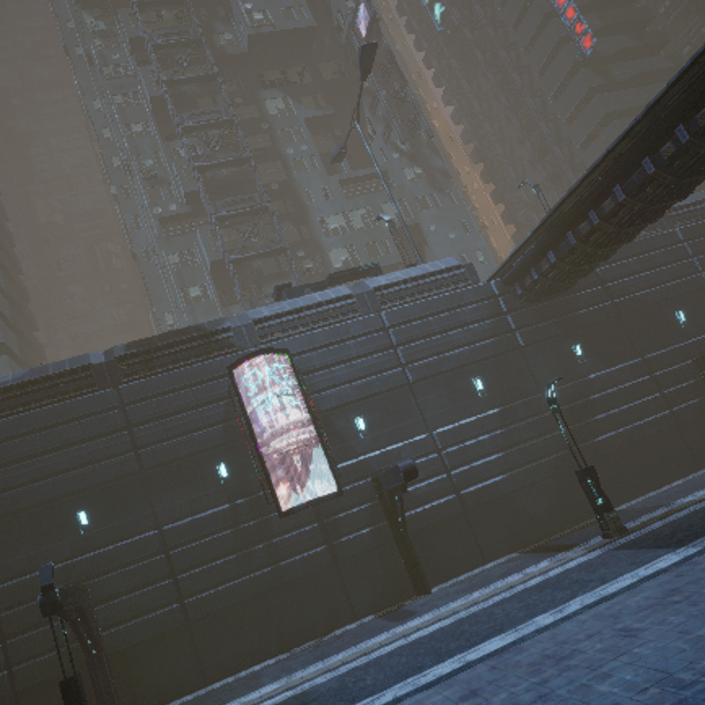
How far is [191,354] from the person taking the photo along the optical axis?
2197cm

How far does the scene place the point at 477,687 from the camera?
9.42 m

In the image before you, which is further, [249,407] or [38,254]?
[38,254]

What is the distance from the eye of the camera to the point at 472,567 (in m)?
21.1

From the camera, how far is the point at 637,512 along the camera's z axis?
20941 mm

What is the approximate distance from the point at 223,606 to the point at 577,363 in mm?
19611

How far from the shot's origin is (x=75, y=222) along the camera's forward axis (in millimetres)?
73506

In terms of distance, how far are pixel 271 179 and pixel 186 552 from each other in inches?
1300

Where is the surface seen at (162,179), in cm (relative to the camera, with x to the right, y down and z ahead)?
(-1494, -1310, 4123)

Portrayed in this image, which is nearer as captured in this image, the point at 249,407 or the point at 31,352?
the point at 249,407

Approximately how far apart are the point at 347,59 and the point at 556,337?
36100 millimetres

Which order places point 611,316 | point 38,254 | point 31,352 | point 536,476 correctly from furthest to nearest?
point 38,254 → point 31,352 → point 611,316 → point 536,476

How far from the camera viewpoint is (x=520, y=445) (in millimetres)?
23831

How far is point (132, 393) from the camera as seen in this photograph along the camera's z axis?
20383 millimetres

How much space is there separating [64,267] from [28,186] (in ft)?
47.8

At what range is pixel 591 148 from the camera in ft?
175

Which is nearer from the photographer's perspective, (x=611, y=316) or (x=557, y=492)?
(x=557, y=492)

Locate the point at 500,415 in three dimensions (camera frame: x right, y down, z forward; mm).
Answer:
(6587, 3028, 23935)

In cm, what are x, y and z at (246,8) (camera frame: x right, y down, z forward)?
(-893, -2766, 4577)

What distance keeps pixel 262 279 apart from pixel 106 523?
23130 millimetres

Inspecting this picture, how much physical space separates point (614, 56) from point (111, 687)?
64819 millimetres

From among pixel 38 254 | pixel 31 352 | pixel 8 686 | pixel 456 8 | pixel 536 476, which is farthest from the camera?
pixel 38 254

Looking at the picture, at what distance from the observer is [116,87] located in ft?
143
